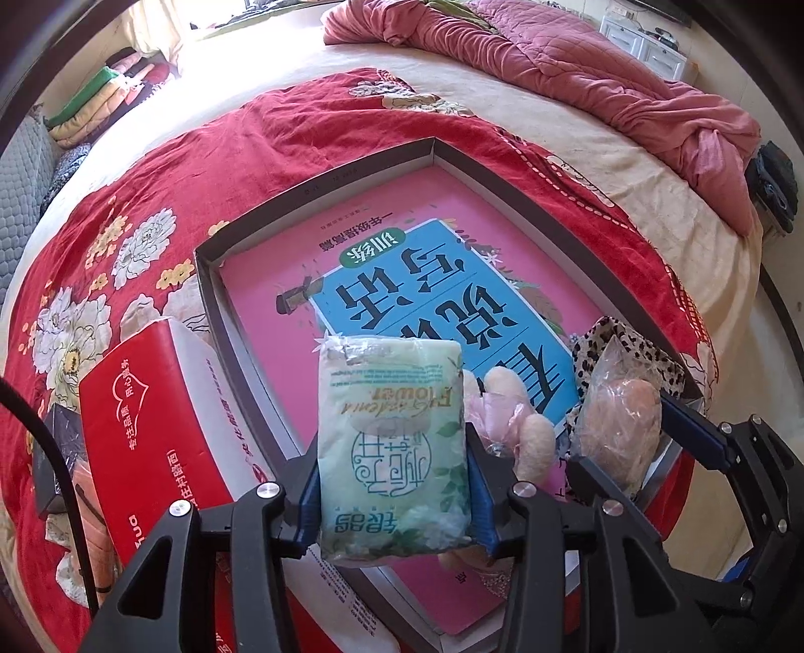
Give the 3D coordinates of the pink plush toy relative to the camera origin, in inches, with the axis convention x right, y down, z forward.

2.0, 1.0, 5.3

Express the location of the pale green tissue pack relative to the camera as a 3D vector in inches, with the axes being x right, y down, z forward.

-0.1, 1.1, 3.6

